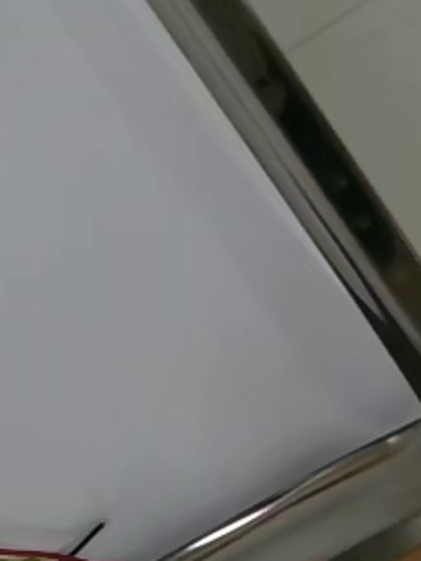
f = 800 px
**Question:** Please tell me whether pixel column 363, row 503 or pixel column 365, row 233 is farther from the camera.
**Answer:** pixel column 363, row 503

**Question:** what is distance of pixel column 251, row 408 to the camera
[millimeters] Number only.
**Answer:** 265

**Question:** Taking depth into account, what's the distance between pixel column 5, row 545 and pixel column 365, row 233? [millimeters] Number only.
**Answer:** 172

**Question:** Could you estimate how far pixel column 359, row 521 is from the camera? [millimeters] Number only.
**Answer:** 249

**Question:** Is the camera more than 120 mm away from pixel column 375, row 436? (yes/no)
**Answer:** Yes.

